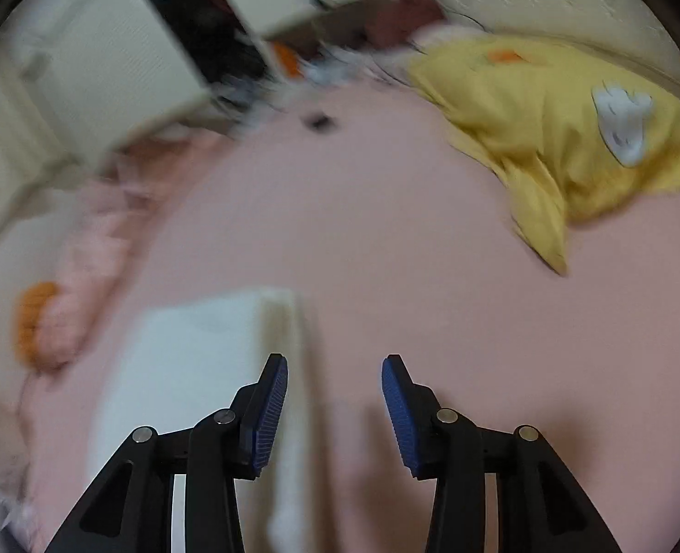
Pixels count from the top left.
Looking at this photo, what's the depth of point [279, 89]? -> About 45.7 inches.
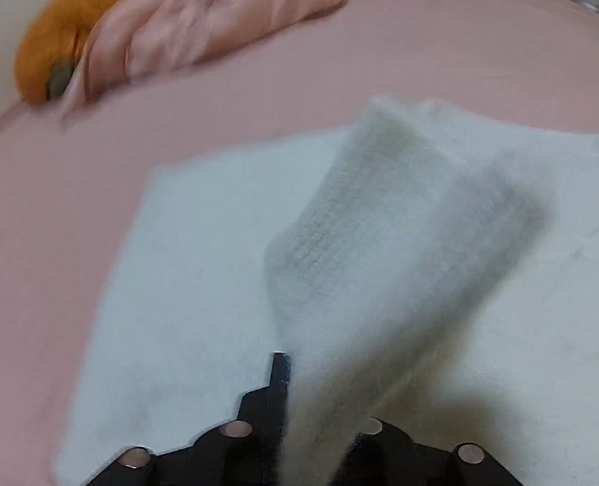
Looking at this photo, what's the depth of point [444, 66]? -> About 11.5 inches.
